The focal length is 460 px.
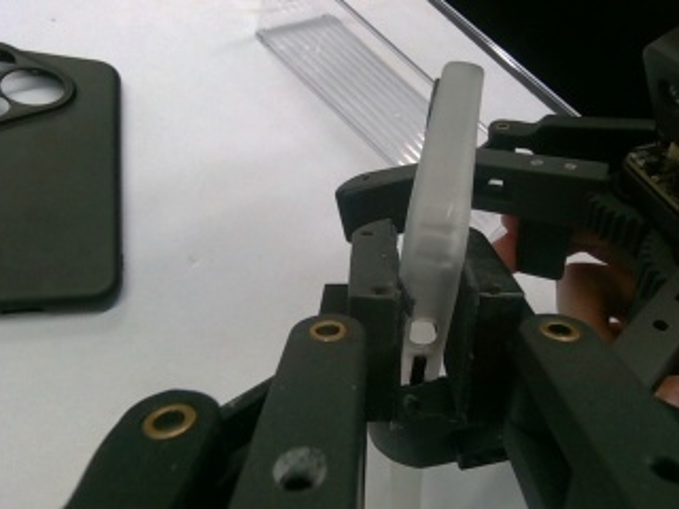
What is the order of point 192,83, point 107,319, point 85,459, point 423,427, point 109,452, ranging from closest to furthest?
1. point 109,452
2. point 423,427
3. point 85,459
4. point 107,319
5. point 192,83

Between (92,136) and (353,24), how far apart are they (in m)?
0.265

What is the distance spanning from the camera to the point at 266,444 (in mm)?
52

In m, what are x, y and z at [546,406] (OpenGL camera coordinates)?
(0.027, -0.020, -0.059)

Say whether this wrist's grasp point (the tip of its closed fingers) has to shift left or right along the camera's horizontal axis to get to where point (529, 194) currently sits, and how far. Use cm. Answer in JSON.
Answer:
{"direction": "right", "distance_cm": 4.5}

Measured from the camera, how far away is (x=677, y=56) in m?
0.118

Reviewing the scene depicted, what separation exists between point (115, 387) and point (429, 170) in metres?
0.177

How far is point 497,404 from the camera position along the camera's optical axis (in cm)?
7.8

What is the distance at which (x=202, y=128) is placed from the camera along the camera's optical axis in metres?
0.298

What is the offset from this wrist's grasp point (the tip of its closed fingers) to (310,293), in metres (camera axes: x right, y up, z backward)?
(-0.032, -0.020, -0.146)

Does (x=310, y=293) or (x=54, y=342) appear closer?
(x=54, y=342)

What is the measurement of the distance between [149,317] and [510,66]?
1.425 feet

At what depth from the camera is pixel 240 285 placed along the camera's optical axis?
9.73 inches

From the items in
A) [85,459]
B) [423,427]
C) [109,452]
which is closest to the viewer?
[109,452]

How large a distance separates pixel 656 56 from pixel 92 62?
0.964 feet

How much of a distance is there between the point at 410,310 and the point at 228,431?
0.124ft

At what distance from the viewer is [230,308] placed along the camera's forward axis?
23.8 cm

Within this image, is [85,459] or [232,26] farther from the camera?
[232,26]

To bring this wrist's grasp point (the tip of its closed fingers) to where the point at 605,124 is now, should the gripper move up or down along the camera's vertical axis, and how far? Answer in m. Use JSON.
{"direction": "up", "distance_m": 0.049}

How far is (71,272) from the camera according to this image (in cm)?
21.4

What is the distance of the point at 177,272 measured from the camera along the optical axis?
24.0 centimetres

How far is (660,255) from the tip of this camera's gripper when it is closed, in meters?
0.070

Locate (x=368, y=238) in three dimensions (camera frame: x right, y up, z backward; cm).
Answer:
(0.6, 0.3, -10.1)

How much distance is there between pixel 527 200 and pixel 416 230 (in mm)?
84

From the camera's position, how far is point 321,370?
0.065 meters

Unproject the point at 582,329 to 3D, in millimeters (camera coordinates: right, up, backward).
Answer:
(39, -12, -72)

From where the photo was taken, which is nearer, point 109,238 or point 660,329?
point 660,329
